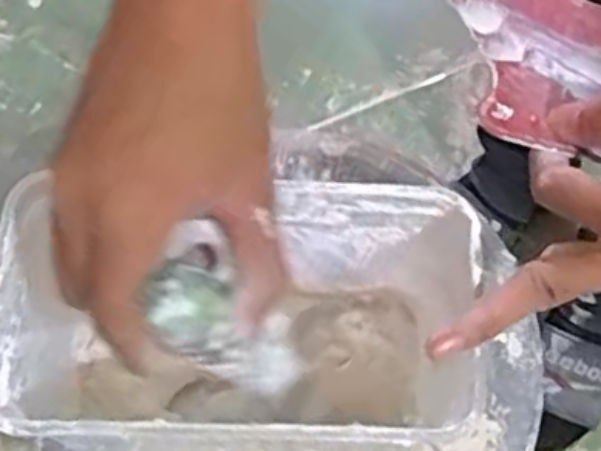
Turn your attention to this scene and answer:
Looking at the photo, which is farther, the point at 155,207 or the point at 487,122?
the point at 487,122

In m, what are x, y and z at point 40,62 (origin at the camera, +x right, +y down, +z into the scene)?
(-0.317, -0.200, 1.145)

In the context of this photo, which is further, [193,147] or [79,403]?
[79,403]

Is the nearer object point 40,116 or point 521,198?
point 521,198

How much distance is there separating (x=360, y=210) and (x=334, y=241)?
0.088 ft

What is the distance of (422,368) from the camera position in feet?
1.52

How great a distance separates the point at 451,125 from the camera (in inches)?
43.39

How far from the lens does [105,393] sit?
46.8 cm

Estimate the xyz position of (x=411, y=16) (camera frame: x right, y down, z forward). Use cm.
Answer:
(14.9, -27.9, 120.7)

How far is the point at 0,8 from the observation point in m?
1.19

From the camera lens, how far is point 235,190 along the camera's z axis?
1.044 feet

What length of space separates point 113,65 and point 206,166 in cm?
4.6

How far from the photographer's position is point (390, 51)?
1.19 metres

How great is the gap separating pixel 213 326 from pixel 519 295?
0.12 m

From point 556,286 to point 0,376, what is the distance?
0.22 meters

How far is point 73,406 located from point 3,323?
11.4cm

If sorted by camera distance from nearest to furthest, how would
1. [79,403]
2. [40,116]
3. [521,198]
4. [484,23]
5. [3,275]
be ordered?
[3,275] → [484,23] → [79,403] → [521,198] → [40,116]

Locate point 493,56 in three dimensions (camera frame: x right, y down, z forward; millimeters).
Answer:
(85, -75, 396)

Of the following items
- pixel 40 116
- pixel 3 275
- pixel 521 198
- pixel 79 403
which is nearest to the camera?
pixel 3 275

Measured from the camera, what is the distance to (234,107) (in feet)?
1.03

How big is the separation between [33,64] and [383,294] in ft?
2.59

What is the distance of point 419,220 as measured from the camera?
0.41m

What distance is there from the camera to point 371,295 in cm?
48.8
